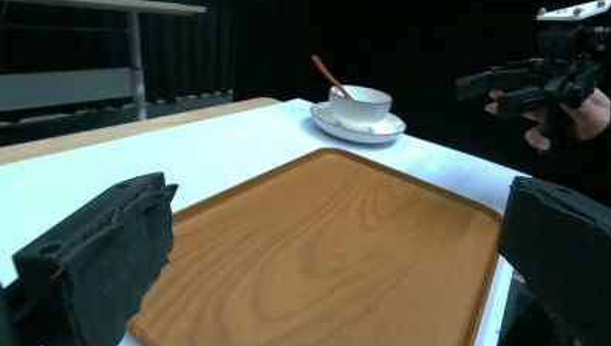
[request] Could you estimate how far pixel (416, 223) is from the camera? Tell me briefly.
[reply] 15.1 in.
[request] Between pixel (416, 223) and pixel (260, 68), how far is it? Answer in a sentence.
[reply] The distance is about 41.8 in.
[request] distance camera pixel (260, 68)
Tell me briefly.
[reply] Close to 50.8 in.
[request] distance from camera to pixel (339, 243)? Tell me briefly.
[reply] Depth: 13.0 in.
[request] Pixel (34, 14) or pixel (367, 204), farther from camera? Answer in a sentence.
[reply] It's pixel (34, 14).
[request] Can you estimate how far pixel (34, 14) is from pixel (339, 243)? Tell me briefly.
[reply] Estimated: 84.4 in.
